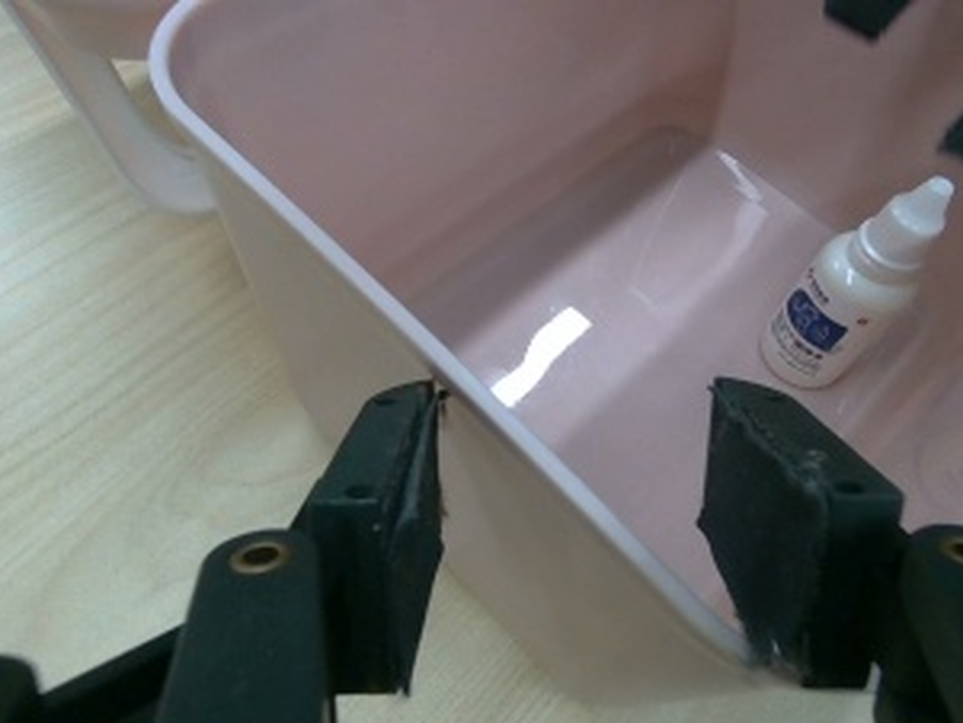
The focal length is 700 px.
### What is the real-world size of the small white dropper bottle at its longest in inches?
3.2 inches.

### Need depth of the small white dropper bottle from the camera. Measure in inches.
8.3 inches.

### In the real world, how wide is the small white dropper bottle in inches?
1.2 inches.

